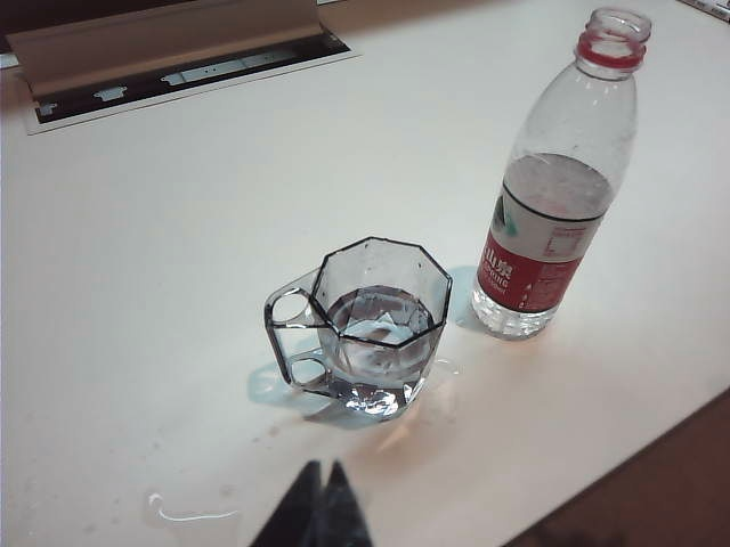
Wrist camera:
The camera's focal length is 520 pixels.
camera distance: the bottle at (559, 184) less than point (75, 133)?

yes

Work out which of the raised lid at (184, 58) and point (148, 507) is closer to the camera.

point (148, 507)

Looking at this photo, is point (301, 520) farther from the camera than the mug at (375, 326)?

no

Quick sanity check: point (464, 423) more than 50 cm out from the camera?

no

